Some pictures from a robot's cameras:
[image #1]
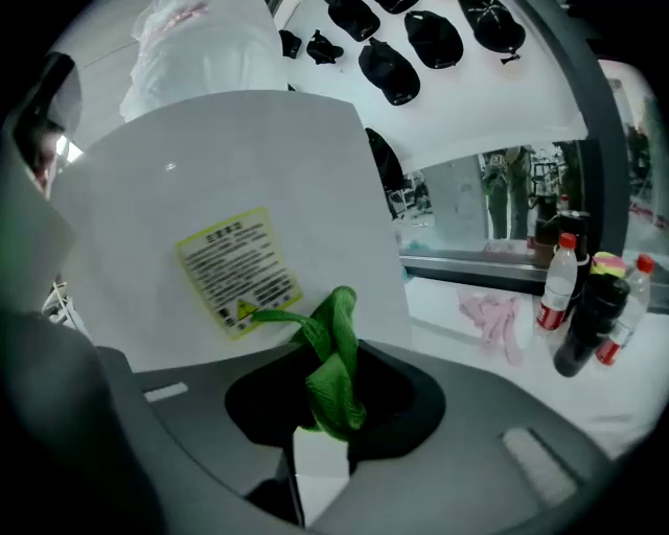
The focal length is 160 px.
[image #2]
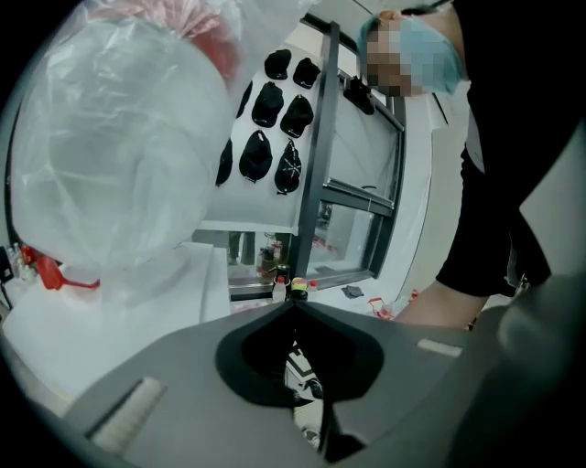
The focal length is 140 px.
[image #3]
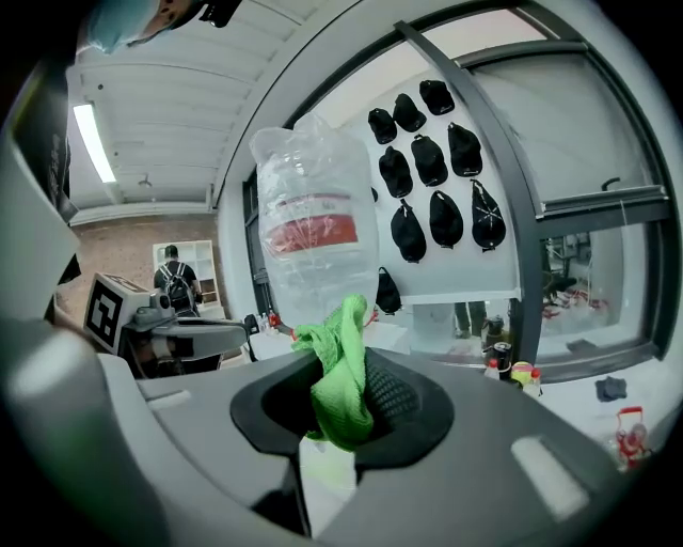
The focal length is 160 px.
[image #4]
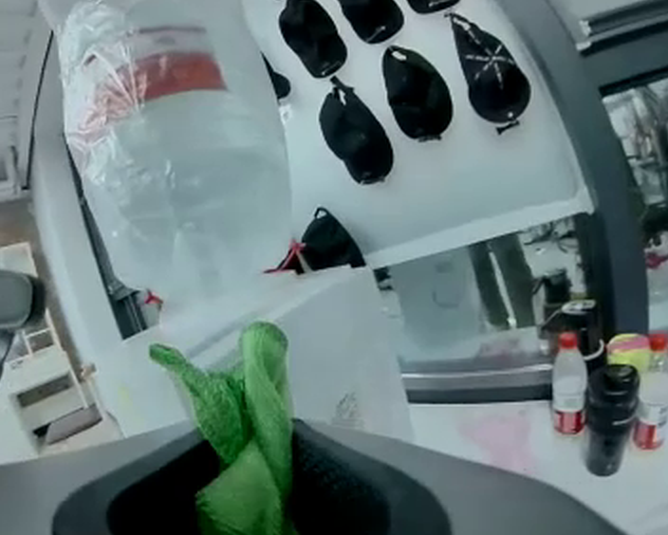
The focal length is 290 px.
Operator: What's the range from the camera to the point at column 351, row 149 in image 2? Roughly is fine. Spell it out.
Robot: seventy-five centimetres
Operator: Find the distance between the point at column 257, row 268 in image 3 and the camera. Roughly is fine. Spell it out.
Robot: two hundred thirteen centimetres
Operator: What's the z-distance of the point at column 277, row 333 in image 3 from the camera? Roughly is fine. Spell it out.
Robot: one hundred sixty-four centimetres
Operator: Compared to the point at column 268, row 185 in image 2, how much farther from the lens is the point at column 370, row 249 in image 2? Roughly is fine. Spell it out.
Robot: fifty-seven centimetres
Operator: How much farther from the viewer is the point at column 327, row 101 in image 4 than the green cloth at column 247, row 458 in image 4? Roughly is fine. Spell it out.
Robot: sixty centimetres
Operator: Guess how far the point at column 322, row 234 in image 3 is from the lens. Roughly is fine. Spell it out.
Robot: twenty-seven centimetres
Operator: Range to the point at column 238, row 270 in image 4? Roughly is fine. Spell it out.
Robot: twenty-eight centimetres
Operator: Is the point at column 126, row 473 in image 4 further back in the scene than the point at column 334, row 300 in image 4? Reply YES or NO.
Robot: NO
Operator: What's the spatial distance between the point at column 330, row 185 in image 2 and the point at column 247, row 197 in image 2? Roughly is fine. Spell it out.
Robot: forty-four centimetres
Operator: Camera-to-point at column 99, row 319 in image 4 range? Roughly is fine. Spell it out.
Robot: one hundred seventy-eight centimetres
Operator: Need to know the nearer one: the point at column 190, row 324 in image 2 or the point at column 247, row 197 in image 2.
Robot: the point at column 190, row 324 in image 2
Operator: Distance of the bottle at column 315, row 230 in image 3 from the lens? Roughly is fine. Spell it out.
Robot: twenty-seven centimetres
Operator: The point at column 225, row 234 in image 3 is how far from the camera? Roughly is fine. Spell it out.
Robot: two hundred eighteen centimetres
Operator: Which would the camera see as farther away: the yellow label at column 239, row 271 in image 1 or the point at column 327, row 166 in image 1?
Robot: the point at column 327, row 166 in image 1
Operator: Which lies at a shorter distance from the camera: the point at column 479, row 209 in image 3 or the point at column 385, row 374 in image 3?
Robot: the point at column 385, row 374 in image 3
